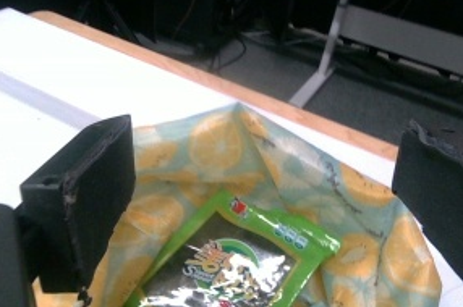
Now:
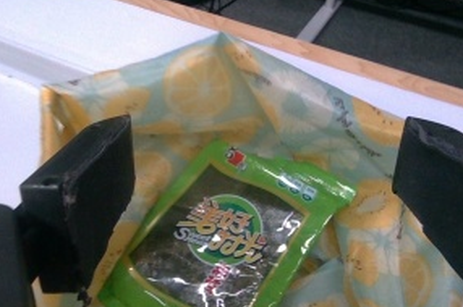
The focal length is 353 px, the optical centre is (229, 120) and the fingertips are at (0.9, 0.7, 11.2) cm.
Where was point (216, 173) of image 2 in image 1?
[221, 219]
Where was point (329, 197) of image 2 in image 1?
[318, 247]
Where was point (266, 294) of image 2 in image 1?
out of view
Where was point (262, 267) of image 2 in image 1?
[259, 305]
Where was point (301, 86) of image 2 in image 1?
[300, 150]
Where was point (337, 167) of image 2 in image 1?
[325, 221]
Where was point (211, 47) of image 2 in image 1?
[229, 114]
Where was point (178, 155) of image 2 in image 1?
[189, 201]
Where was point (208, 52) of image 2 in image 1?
[226, 117]
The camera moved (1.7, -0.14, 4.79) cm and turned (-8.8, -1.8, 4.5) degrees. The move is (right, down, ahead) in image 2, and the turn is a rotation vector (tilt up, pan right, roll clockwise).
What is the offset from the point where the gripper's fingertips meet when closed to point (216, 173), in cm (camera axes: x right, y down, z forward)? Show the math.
Match in image 1: (221, 219)
Lens distortion: small
Without the rotation = (221, 219) rotated by (8.8, 1.8, -4.5) degrees = (238, 162)
Shift in x = 238 - 216 = 22 px
Pixels from centre = 238 - 229 = 9 px
Depth = (focal length × move right - pixels from centre × move ahead) / shift = (353 × 1.7 - 9 × 4.79) / 22 = (600.1 - 43.11) / 22 = 556.99 / 22 = 25.3 cm
Right of the camera = (x - centre x) × depth / focal length = (216 - 229) × 25.3 / 353 = -0.9 cm
Down from the camera = (y - centre y) × depth / focal length = (173 - 120) × 25.3 / 353 = 3.8 cm
Offset = (right, down, depth) - fingertips = (-0.9, 3.8, 25.3) - (0.9, 0.7, 11.2) = (-1.8, 3.1, 14.1) cm
Would closing now pinch that exact spot? no
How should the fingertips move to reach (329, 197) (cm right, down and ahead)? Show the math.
Match in image 1: (318, 247)
Lens distortion: small
Without the rotation = (318, 247) rotated by (8.8, 1.8, -4.5) degrees = (333, 182)
Shift in y = 182 - 197 = -15 px
Pixels from centre = 182 - 120 = 62 px
Depth = (focal length × move down - pixels from centre × move ahead) / shift = (353 × (-0.14) - 62 × 4.79) / (-15) = (-49.42 - 296.98) / (-15) = -346.4 / (-15) = 23.1 cm
Right of the camera = (x - centre x) × depth / focal length = (329 - 229) × 23.1 / 353 = 6.5 cm
Down from the camera = (y - centre y) × depth / focal length = (197 - 120) × 23.1 / 353 = 5.0 cm
Offset = (right, down, depth) - fingertips = (6.5, 5.0, 23.1) - (0.9, 0.7, 11.2) = (5.6, 4.3, 11.9) cm
Would closing now pinch that exact spot? no
